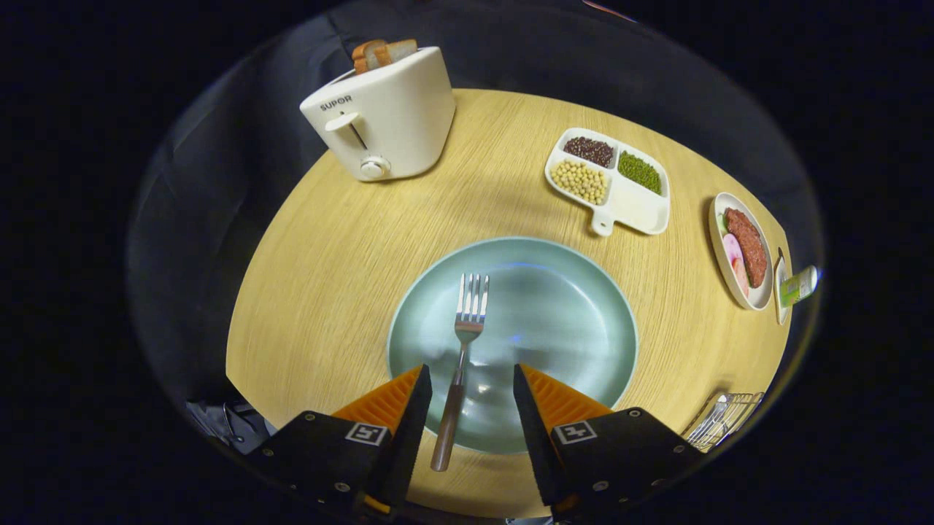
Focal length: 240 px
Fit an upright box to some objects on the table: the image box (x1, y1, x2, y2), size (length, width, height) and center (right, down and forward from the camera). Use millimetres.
white divided tray: [545, 128, 671, 236], [181, 173, 22], [177, -108, 241] mm

